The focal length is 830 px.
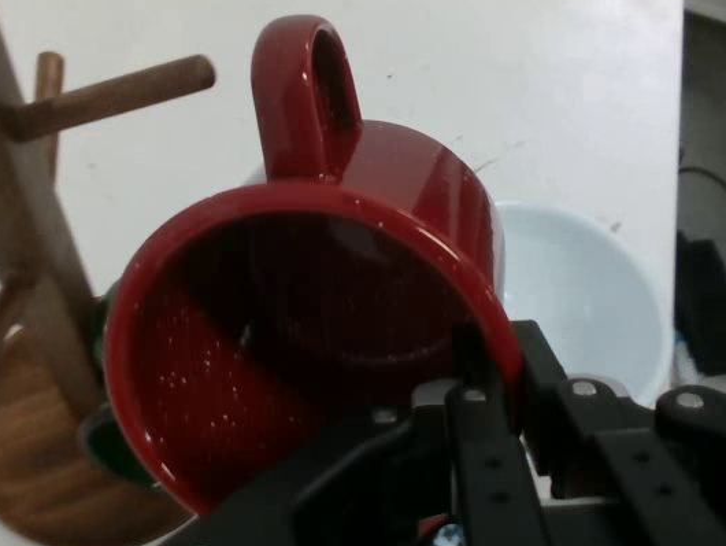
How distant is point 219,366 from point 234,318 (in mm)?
16

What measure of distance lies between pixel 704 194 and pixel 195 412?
1.165 meters

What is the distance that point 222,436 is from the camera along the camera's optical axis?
0.214 meters

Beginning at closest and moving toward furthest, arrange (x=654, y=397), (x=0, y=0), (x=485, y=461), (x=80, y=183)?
(x=485, y=461), (x=654, y=397), (x=80, y=183), (x=0, y=0)

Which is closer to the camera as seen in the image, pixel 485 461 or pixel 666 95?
pixel 485 461

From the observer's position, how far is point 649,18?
67.4cm

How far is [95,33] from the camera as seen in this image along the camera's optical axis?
0.578 m

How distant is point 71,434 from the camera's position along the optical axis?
0.438 metres

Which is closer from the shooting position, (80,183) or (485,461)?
(485,461)

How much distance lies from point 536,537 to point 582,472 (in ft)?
0.118

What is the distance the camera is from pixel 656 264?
56.3 cm

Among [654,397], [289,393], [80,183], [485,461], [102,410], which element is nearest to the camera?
[485,461]

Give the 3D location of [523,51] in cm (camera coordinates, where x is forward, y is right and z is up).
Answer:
(63.4, 12.3, 16.9)

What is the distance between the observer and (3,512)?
414 mm

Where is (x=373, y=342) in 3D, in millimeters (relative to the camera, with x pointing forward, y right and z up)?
(249, 3, -21)

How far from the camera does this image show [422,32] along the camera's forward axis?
2.058 feet

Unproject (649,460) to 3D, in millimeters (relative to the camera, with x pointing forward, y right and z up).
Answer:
(120, 41, -27)

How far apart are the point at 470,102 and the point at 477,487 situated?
0.514 m

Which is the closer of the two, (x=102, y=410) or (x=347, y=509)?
(x=347, y=509)

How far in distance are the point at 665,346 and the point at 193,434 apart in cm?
28.2

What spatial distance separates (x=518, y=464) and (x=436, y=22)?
0.559m

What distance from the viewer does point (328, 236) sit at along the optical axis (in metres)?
0.238

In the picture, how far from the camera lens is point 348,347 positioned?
0.822 ft
